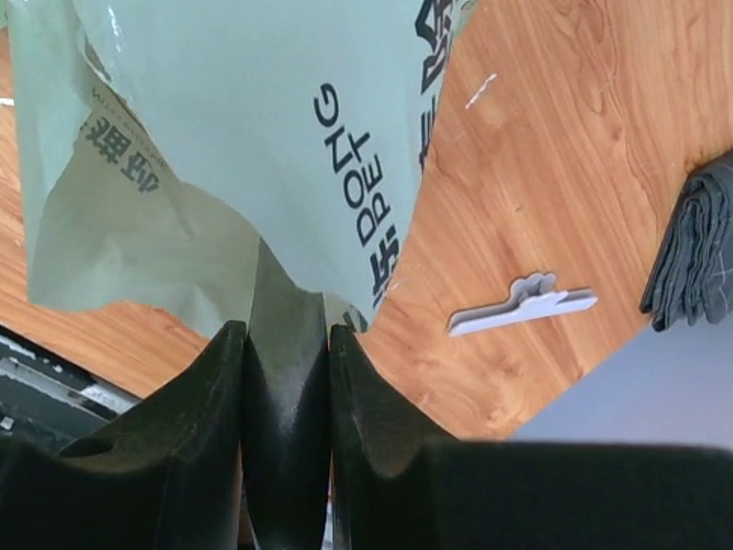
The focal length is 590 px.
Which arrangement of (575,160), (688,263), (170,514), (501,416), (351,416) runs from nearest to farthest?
(170,514) → (351,416) → (575,160) → (688,263) → (501,416)

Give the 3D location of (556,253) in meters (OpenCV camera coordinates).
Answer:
(0.154, -0.018, 0.491)

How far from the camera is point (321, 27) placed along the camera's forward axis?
99 millimetres

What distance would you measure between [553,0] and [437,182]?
0.411ft

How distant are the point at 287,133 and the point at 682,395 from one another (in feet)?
2.09

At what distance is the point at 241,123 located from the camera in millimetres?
93

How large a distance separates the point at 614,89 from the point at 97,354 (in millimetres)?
384

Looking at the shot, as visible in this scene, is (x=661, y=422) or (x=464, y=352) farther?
(x=661, y=422)

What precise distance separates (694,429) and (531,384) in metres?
0.17

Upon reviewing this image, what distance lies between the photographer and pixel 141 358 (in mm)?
365

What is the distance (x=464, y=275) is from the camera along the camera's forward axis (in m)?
0.46

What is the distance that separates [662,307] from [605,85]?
10.75 inches

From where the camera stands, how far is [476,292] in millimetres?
476

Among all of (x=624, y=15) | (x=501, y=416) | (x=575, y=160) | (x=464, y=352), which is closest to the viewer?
(x=624, y=15)

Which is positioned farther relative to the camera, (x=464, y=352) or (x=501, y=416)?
(x=501, y=416)

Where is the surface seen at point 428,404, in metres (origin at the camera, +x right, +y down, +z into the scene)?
(0.055, 0.116, 0.536)

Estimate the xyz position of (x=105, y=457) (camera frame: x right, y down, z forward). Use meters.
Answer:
(-0.030, 0.021, 0.066)

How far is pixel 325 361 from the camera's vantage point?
127 millimetres

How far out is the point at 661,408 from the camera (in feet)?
2.05

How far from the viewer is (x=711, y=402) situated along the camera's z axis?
0.61 meters

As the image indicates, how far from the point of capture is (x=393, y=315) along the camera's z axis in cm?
44.7

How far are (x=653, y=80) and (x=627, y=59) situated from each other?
3.7 cm

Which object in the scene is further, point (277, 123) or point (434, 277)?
point (434, 277)
